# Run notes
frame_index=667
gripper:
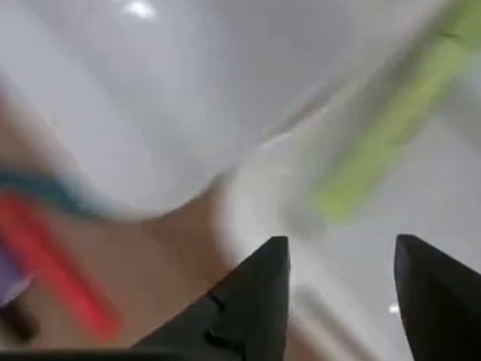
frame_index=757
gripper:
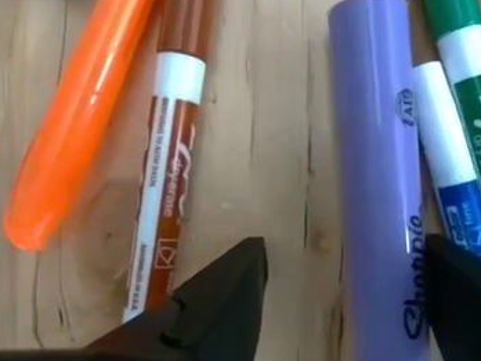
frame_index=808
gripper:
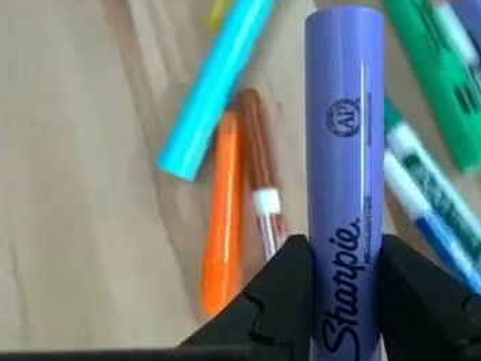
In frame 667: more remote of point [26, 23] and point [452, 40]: point [26, 23]
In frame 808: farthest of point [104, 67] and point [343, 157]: point [104, 67]
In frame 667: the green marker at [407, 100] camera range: 7.1 inches
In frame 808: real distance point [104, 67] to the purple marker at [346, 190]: 7.1 inches
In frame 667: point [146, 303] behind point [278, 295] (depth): 5.4 inches
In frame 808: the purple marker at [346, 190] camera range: 3.5 inches
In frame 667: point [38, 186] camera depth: 8.9 inches
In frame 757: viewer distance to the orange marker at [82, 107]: 4.0 inches
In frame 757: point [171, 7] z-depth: 3.9 inches
